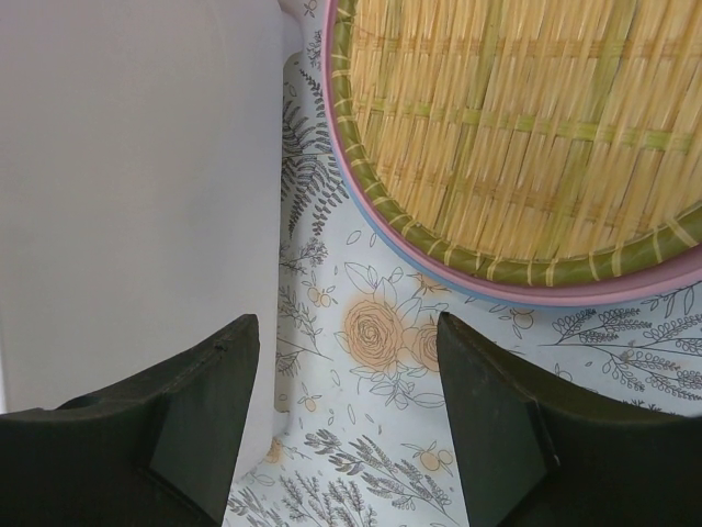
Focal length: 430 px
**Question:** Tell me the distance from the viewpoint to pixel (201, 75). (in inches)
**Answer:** 7

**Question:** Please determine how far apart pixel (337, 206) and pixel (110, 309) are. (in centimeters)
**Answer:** 13

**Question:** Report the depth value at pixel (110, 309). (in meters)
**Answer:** 0.17

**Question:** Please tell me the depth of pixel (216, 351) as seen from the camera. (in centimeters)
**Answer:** 10

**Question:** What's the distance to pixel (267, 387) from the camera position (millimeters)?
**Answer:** 267

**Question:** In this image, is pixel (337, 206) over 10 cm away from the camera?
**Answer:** yes

